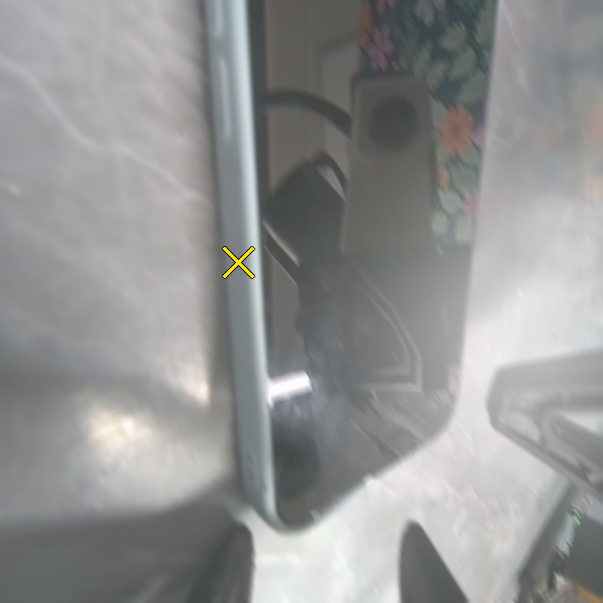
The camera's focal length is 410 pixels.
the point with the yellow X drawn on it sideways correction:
left by 1.6 cm
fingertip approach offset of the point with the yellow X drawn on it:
1.2 cm
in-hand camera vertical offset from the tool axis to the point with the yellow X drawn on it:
up by 6.1 cm
